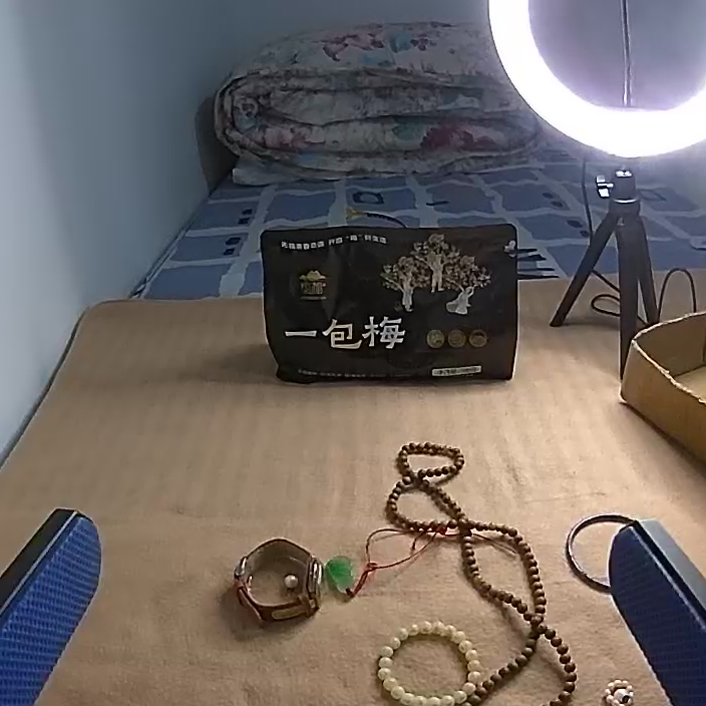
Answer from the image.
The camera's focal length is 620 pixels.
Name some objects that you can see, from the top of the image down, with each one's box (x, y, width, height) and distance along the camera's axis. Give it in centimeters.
- black food package: [261, 224, 256, 158], 56.8 cm
- brown bracelet: [234, 539, 89, 84], 35.7 cm

